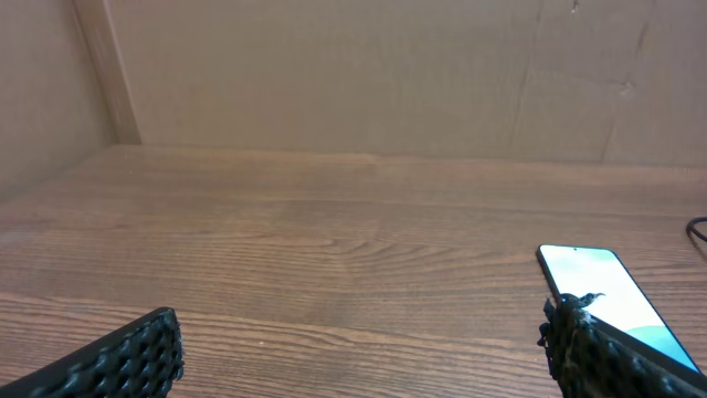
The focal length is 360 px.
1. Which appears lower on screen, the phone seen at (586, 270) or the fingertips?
the fingertips
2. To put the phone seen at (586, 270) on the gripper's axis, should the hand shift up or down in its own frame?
down
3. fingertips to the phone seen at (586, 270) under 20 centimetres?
no
